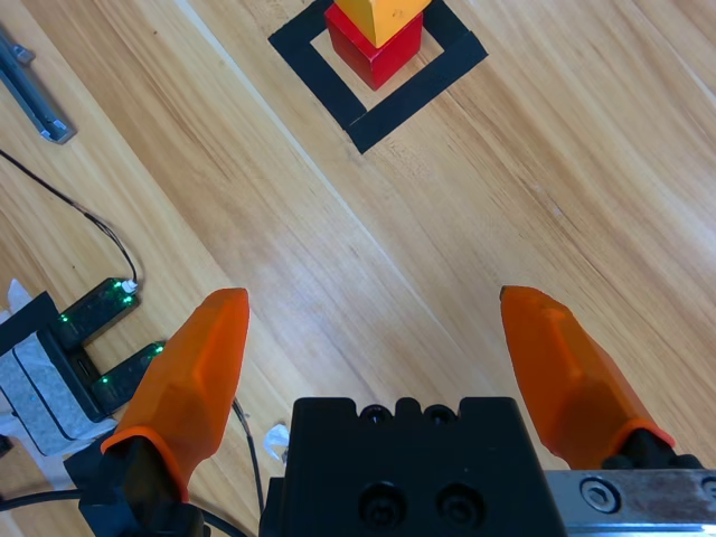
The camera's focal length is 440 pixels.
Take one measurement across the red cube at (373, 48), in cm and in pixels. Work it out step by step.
Real span ≈ 5.2 cm
Opposite edges: (333, 44), (416, 53)
Apparent span = √((416 - 333)² + (53 - 44)²) = 83 px
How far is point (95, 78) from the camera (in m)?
0.300
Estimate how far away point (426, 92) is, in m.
0.280
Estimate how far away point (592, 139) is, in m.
0.271
